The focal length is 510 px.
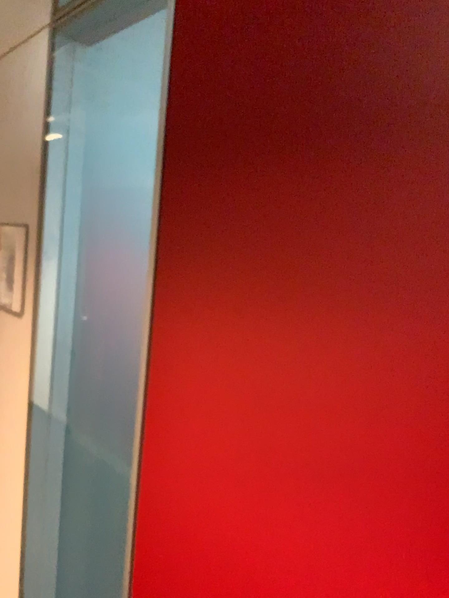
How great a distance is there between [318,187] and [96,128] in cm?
76

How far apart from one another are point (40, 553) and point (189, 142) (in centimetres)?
103

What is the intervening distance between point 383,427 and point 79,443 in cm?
92

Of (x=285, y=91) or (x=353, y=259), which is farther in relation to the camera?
(x=285, y=91)

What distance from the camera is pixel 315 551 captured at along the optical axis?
57cm

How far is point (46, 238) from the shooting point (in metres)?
1.15

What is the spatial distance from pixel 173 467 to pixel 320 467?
0.91 ft

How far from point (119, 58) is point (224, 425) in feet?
2.76

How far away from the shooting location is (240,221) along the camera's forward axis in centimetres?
66

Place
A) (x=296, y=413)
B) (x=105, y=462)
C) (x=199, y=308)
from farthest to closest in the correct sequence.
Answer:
(x=105, y=462), (x=199, y=308), (x=296, y=413)

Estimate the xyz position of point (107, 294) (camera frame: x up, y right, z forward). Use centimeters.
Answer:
(0, -26, 115)

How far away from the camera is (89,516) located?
3.93 ft

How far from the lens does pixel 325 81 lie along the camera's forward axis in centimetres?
57

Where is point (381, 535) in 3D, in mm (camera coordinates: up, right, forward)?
(-244, 158, 509)

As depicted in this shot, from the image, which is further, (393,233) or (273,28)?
(273,28)

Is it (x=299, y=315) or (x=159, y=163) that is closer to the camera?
(x=299, y=315)

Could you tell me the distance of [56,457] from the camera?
3.95ft

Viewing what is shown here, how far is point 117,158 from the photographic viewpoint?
1.10m

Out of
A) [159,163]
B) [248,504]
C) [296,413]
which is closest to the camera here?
[296,413]

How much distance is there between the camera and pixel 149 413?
0.81 metres

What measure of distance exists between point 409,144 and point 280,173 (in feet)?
0.54

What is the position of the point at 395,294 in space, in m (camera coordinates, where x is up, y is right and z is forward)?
(0.00, 0.17, 0.50)

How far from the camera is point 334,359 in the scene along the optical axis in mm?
554
